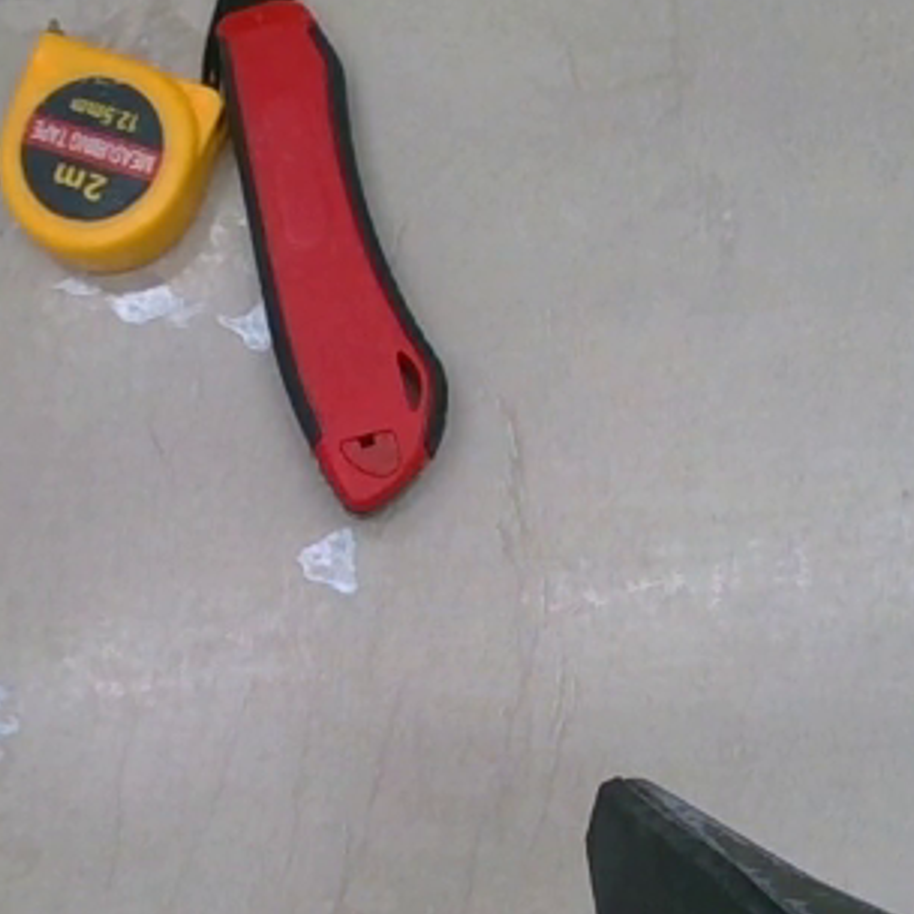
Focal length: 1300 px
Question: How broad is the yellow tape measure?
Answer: About 58mm

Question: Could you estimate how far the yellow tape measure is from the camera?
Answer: About 351mm

